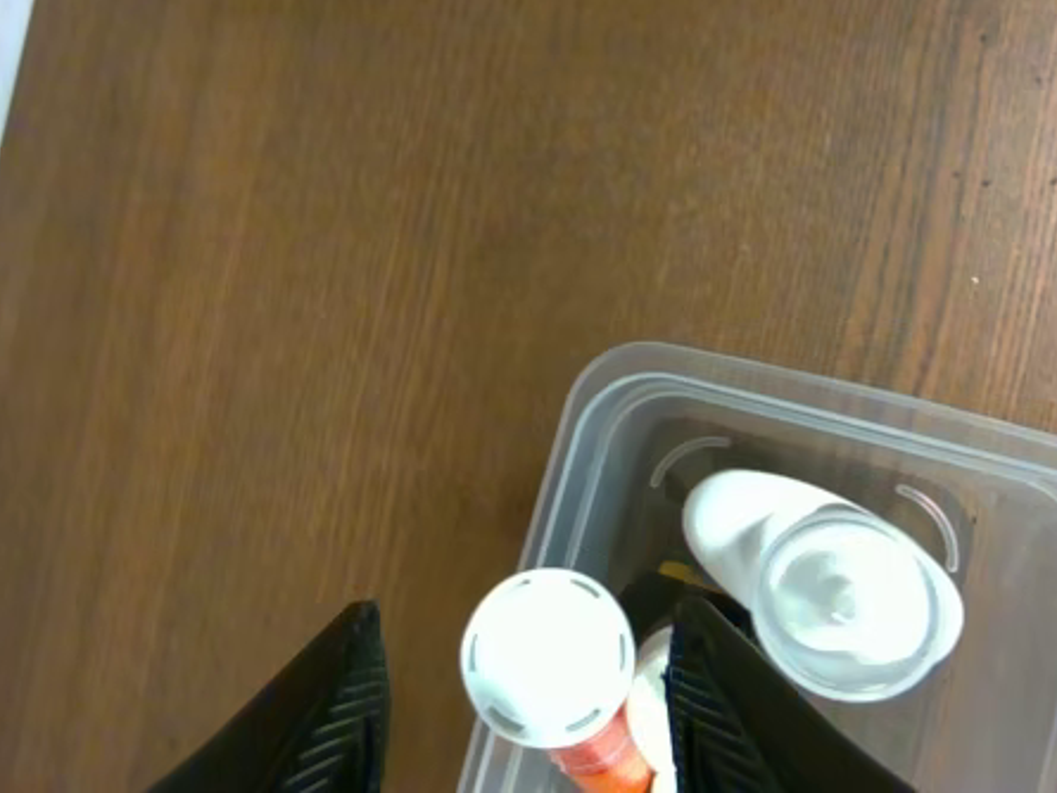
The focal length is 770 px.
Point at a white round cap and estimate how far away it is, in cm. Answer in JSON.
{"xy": [545, 654], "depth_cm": 14.8}
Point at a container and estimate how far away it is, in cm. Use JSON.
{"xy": [1046, 708], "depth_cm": 23.7}
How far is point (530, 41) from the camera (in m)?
0.30
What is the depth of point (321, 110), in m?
0.33
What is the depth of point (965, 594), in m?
0.24
